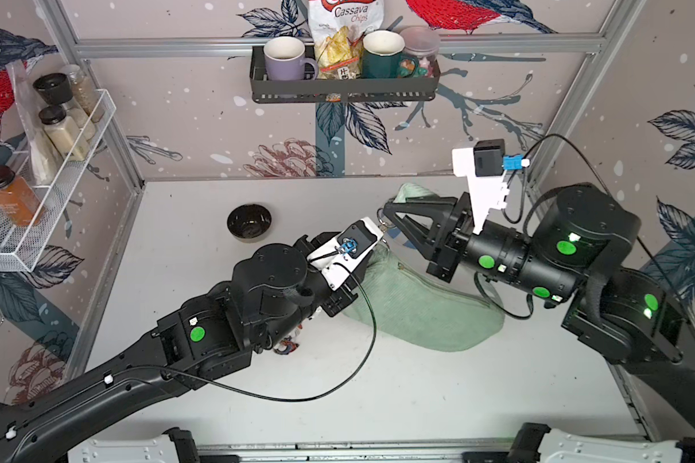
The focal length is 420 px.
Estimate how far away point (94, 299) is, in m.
1.04
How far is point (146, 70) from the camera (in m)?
1.02
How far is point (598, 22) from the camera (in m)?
0.94
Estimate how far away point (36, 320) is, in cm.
85.1
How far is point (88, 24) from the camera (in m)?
0.92
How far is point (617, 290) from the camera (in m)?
0.40
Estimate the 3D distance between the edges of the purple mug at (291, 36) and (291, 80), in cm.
9.0
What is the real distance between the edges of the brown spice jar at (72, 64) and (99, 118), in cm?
12.0
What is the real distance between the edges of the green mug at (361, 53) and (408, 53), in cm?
9.9
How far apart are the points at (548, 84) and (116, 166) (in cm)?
119.2
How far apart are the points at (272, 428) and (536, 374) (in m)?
0.55
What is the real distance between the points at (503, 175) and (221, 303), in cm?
32.9
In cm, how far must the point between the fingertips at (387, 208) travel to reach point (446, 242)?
8.1
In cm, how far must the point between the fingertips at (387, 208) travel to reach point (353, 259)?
8.2
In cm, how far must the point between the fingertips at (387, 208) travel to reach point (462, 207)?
8.6
